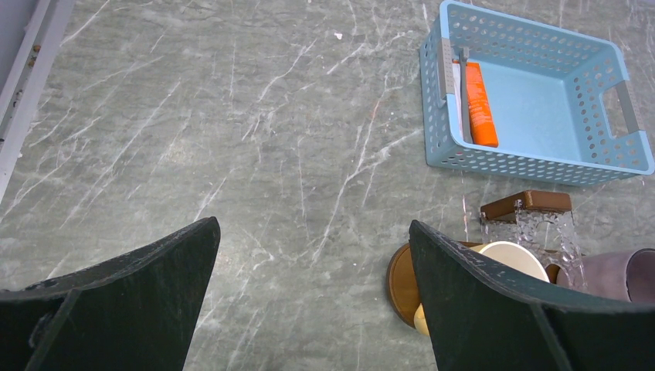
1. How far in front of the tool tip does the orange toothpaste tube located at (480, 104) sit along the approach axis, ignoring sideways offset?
30.2 cm
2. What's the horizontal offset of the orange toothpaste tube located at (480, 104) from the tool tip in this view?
21.7 cm to the right
